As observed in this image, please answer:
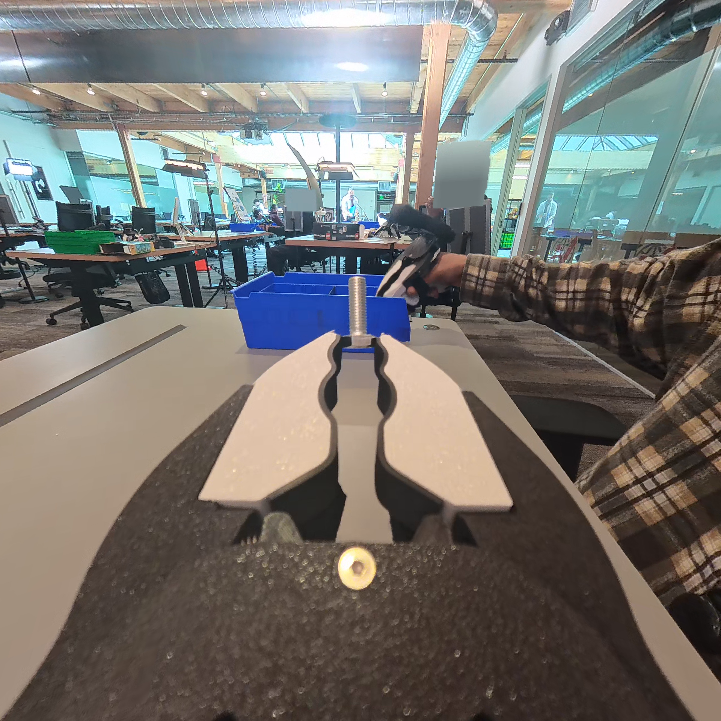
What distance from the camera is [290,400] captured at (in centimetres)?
8.8

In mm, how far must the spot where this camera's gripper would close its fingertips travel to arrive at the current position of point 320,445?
76

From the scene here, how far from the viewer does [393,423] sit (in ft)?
0.269

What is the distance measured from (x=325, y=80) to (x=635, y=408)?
4364 millimetres

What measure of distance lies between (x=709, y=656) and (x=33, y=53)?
6.451 m

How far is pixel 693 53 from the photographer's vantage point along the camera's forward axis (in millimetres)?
2222

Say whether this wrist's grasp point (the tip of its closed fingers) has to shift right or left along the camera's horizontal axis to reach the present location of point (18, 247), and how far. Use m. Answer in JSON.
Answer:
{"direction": "left", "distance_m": 4.327}

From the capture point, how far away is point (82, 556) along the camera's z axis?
0.202 metres

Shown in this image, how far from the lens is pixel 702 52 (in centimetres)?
218.1

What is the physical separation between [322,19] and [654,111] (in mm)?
2988

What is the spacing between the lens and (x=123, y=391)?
39.2 centimetres

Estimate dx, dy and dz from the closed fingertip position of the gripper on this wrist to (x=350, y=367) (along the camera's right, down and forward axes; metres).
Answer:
(-0.015, 0.021, 0.330)

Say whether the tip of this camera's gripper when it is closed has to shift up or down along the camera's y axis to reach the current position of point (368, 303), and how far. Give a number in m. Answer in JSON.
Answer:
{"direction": "up", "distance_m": 0.078}

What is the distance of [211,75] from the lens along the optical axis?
3.491m

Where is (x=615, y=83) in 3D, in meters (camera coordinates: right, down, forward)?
(2.343, -2.543, 2.778)

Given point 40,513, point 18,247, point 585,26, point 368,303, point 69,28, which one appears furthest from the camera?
point 18,247

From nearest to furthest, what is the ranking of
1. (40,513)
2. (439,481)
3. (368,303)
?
1. (439,481)
2. (40,513)
3. (368,303)

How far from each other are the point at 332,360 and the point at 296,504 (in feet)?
0.170

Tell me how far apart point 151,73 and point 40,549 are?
531.5 cm

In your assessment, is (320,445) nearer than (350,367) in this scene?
Yes

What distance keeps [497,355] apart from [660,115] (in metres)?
2.283

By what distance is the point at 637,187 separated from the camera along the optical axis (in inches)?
98.84

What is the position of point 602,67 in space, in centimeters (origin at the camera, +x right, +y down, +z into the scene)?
(220.8, -267.5, 276.5)

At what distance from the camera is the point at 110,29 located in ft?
9.975

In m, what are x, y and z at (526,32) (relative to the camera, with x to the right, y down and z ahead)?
(2.041, -4.033, 3.715)

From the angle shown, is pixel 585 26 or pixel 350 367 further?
pixel 585 26

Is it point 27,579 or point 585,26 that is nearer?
point 27,579
